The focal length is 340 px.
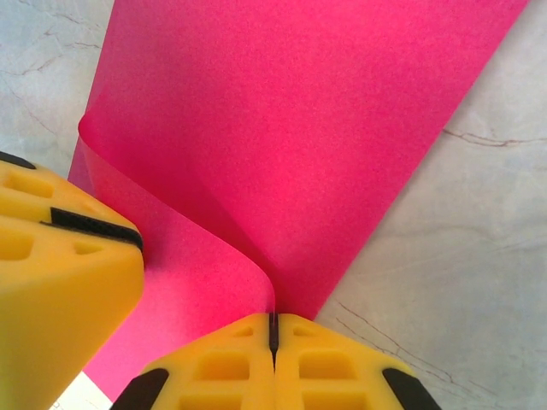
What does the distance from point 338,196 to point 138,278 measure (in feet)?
0.175

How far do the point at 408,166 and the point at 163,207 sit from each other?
0.069 meters

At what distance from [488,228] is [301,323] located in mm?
47

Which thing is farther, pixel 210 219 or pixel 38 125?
pixel 38 125

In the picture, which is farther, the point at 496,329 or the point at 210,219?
the point at 210,219

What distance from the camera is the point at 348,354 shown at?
0.069 metres

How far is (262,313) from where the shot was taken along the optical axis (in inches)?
3.52

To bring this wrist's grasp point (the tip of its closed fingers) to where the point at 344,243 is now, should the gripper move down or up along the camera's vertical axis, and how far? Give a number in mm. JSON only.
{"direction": "up", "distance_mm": 26}

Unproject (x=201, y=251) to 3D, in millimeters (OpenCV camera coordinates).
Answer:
(-20, 13, 98)

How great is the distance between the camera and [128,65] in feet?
0.323

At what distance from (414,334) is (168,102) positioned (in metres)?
0.089

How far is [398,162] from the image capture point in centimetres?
7.4

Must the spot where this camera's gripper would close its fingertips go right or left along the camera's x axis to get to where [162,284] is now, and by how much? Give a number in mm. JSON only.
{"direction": "left", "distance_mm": 35}

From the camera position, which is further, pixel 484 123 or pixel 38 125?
pixel 38 125

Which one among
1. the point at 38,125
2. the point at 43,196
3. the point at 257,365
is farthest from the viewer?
the point at 38,125

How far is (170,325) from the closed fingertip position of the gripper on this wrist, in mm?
36

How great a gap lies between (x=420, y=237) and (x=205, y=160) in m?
0.058

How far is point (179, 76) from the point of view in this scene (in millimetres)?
92

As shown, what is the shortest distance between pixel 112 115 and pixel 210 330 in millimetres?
73

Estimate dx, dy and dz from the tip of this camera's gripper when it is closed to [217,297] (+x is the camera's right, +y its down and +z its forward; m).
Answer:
(-0.017, -0.008, 0.005)

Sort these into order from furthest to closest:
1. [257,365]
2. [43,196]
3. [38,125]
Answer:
[38,125]
[43,196]
[257,365]

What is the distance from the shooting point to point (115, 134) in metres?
0.105

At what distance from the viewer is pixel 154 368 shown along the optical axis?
6.4cm

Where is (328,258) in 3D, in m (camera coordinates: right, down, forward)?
(0.015, 0.013, 0.084)

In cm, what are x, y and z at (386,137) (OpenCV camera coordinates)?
(2.6, -1.5, 7.4)

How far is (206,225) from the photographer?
97 millimetres

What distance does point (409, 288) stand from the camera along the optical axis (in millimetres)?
79
